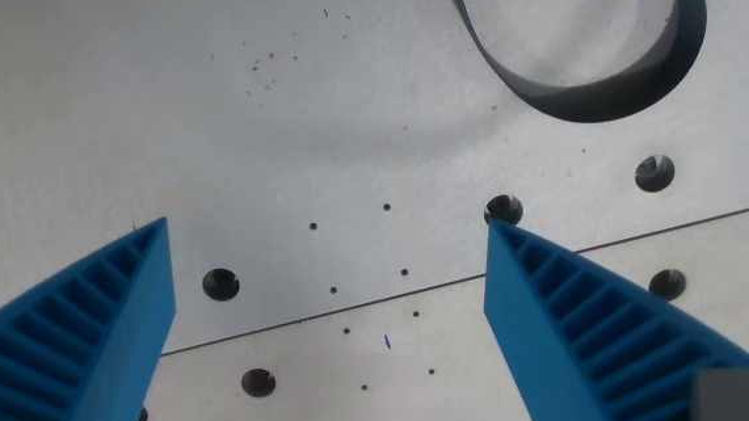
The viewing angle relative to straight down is 25°.
